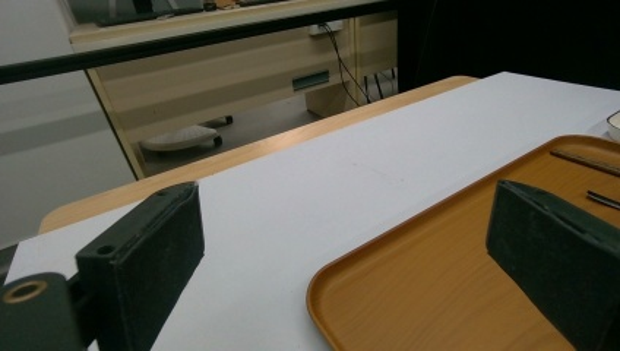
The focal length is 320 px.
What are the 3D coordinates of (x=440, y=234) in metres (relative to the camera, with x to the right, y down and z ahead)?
(0.110, 0.050, 0.264)

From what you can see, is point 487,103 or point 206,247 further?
point 487,103

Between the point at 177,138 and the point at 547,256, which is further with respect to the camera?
the point at 177,138

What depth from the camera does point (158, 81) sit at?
3.989 ft

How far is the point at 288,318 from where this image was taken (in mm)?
217

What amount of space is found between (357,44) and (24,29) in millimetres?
1285

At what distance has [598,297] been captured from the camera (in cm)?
6.2

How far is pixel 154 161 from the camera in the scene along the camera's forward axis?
5.814ft

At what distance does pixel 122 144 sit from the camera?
1236 mm

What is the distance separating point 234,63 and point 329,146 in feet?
3.471

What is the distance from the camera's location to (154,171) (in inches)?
65.68

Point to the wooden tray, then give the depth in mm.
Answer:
(380, 262), 246 mm

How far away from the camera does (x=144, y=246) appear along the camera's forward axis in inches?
2.56

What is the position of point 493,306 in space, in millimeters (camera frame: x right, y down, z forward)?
(120, 86, 204)

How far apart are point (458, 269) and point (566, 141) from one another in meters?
0.247

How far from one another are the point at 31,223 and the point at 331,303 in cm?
140.1

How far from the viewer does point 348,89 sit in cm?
170.5

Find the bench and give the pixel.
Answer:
[329,196]

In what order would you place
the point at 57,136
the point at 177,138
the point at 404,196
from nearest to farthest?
the point at 404,196 < the point at 57,136 < the point at 177,138
